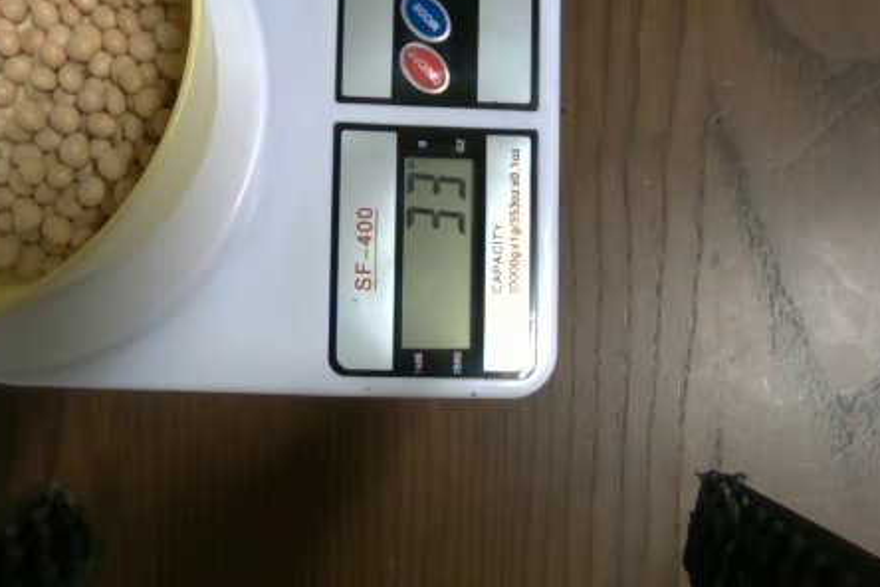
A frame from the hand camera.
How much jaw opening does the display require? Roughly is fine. It's about 2 cm across.
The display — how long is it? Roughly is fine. close to 5 cm
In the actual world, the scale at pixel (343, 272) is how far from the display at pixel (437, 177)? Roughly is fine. Around 4 cm, point to point.
